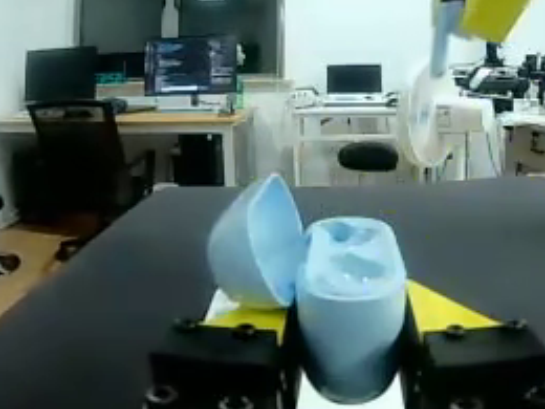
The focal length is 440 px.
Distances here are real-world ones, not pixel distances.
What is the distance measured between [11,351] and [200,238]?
27.9cm

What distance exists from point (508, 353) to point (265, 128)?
2.612m

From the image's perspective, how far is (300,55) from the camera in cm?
261.7

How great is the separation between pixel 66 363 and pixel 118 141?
1555 mm

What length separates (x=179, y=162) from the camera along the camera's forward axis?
2262 millimetres

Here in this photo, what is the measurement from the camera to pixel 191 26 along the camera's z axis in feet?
9.001

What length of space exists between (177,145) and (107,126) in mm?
581

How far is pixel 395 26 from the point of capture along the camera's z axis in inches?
97.46

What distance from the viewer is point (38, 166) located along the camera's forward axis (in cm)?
253.3

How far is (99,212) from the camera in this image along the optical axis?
181.7 centimetres

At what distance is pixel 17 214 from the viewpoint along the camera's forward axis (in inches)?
98.28

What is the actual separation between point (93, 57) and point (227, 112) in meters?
0.954

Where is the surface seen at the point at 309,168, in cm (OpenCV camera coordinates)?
(20.9, -20.3, 250.5)

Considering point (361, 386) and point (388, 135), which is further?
point (388, 135)

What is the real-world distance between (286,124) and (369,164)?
788mm

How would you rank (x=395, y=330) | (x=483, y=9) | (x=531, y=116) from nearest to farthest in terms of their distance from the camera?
(x=395, y=330)
(x=483, y=9)
(x=531, y=116)

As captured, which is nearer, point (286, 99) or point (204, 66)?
point (204, 66)

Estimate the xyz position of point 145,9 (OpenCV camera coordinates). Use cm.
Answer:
(-91.9, -128.5, 274.5)

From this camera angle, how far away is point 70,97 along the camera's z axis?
240.9 centimetres

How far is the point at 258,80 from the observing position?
103.71 inches

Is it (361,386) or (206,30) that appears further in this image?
(206,30)

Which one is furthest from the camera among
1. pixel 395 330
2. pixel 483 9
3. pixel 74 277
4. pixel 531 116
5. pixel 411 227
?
pixel 531 116

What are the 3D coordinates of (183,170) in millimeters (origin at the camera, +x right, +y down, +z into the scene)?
(-466, -163, 2275)
